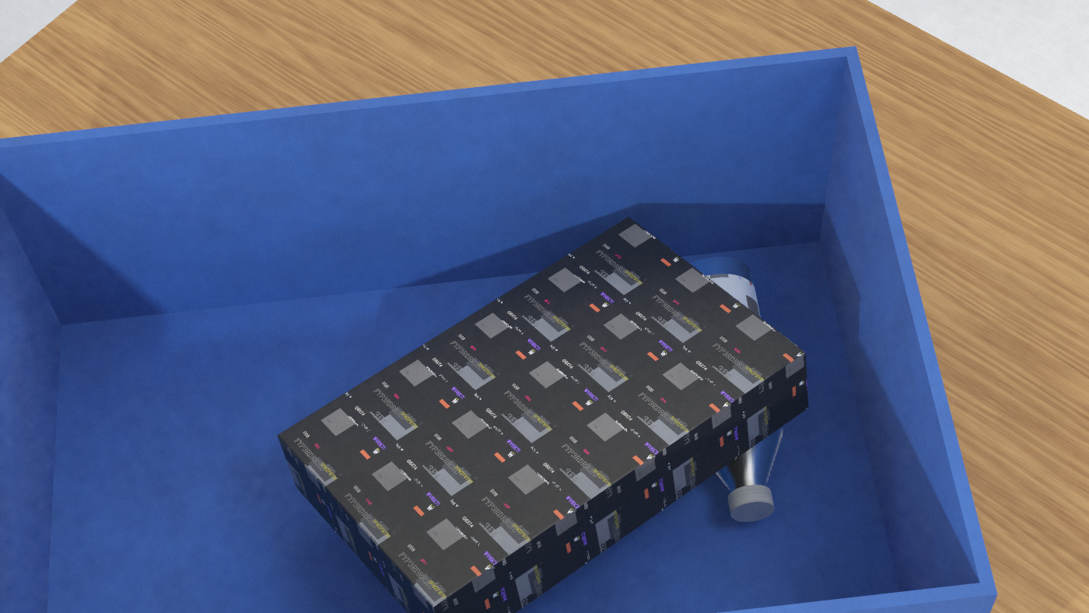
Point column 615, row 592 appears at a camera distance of 1.25 metres.
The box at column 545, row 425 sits 1.18 metres from the camera.
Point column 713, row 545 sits 1.26 metres from the camera.
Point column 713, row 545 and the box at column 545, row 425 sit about 0.17 metres from each other.
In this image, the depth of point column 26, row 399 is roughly 1.26 metres.
